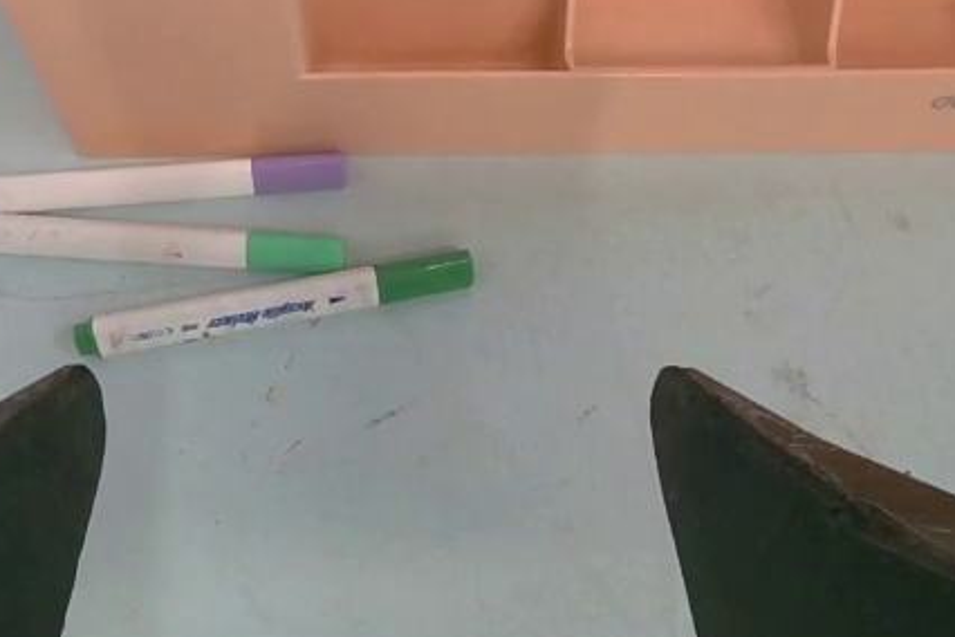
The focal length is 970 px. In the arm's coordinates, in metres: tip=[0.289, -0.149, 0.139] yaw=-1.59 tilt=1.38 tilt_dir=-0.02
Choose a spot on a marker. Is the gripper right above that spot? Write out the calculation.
Marker: at (379, 285)
Spot straight below the gripper: (379, 571)
Gap right in the image ≈ 0.000 m
Gap up in the image ≈ 0.083 m
Image right, in the arm's axes = (cos(yaw), sin(yaw)) = (cos(-1.59), sin(-1.59)) = (-0.019, -1.000)
Image up, in the arm's axes = (-sin(yaw), cos(yaw)) = (1.000, -0.019)
Move = gap right × image right + gap up × image up = 0.000 × (-0.019, -1.000) + 0.083 × (1.000, -0.019) = (0.083, -0.002) m
Target = tip + move = (0.289, -0.149) + (0.083, -0.002) = (0.372, -0.151) m
Length of the move = √(0.083² + (-0.002)²) = 0.083 m
Lined up (within 0.02 m)? 0.083 ≥ 0.02, so no
